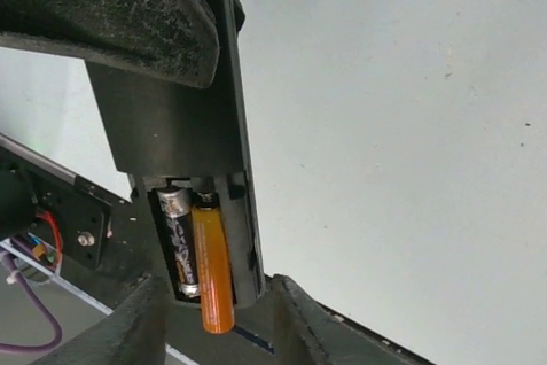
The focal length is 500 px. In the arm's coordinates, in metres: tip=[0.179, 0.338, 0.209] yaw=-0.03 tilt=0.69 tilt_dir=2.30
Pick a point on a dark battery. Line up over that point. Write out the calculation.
Dark battery: pixel (179, 251)
Going straight down, the gripper lands at: (227, 278)
Offset right in the picture ≈ -0.016 m
Offset up in the picture ≈ 0.007 m
Picture right, in the arm's axes = (cos(yaw), sin(yaw)) = (cos(-0.03), sin(-0.03)) = (1.000, -0.030)
Picture up, in the arm's axes = (-sin(yaw), cos(yaw)) = (0.030, 1.000)
Move = offset right × picture right + offset up × picture up = -0.016 × (1.000, -0.030) + 0.007 × (0.030, 1.000) = (-0.016, 0.007) m
Goal = tip + move = (0.179, 0.338) + (-0.016, 0.007) = (0.163, 0.345) m
Length of the move = √((-0.016)² + 0.007²) = 0.017 m
Lined up before moving (within 0.02 m)? 0.017 < 0.02, so yes
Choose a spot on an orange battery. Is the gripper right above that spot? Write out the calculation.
Orange battery: pixel (213, 278)
Going straight down, the gripper lands at: (227, 278)
Offset right in the picture ≈ -0.003 m
Offset up in the picture ≈ 0.001 m
Picture right, in the arm's axes = (cos(yaw), sin(yaw)) = (cos(-0.03), sin(-0.03)) = (1.000, -0.030)
Picture up, in the arm's axes = (-sin(yaw), cos(yaw)) = (0.030, 1.000)
Move = offset right × picture right + offset up × picture up = -0.003 × (1.000, -0.030) + 0.001 × (0.030, 1.000) = (-0.003, 0.001) m
Goal = tip + move = (0.179, 0.338) + (-0.003, 0.001) = (0.176, 0.339) m
Length of the move = √((-0.003)² + 0.001²) = 0.003 m
Lined up (within 0.02 m)? 0.003 < 0.02, so yes
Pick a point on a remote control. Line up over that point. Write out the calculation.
Remote control: pixel (173, 123)
Going straight down, the gripper lands at: (227, 278)
Offset right in the picture ≈ -0.007 m
Offset up in the picture ≈ 0.050 m
Picture right, in the arm's axes = (cos(yaw), sin(yaw)) = (cos(-0.03), sin(-0.03)) = (1.000, -0.030)
Picture up, in the arm's axes = (-sin(yaw), cos(yaw)) = (0.030, 1.000)
Move = offset right × picture right + offset up × picture up = -0.007 × (1.000, -0.030) + 0.050 × (0.030, 1.000) = (-0.005, 0.050) m
Goal = tip + move = (0.179, 0.338) + (-0.005, 0.050) = (0.174, 0.388) m
Length of the move = √((-0.005)² + 0.050²) = 0.050 m
Lined up before moving (within 0.02 m)? 0.050 ≥ 0.02, so no
